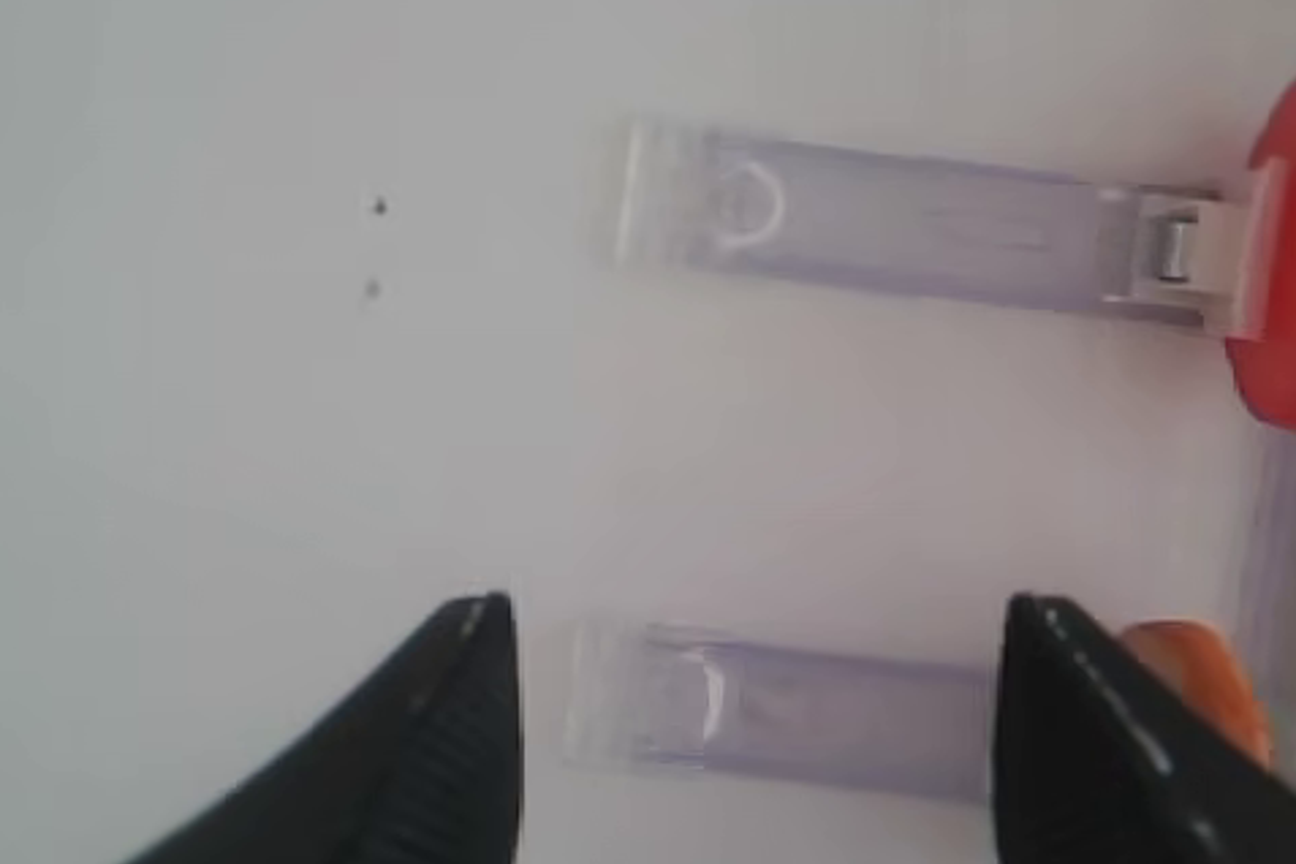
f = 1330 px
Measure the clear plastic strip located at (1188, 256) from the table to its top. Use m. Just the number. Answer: 0.056
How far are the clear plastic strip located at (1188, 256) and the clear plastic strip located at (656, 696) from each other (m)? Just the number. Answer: 0.170
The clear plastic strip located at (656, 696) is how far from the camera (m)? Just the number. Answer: 0.342
